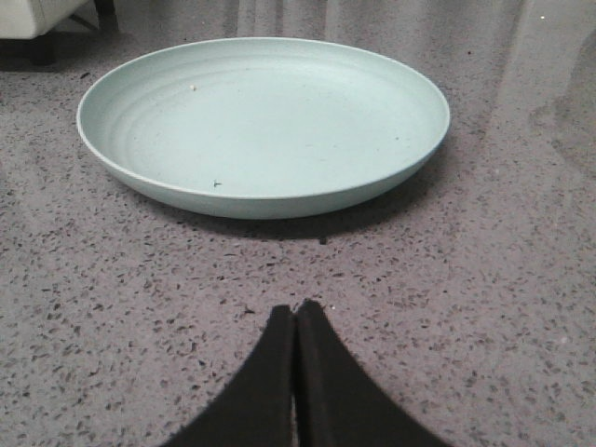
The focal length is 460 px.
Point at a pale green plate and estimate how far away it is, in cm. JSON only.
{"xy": [260, 125], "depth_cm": 28.3}
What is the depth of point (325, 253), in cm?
19.7
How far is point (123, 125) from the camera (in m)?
0.27
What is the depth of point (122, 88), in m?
0.28
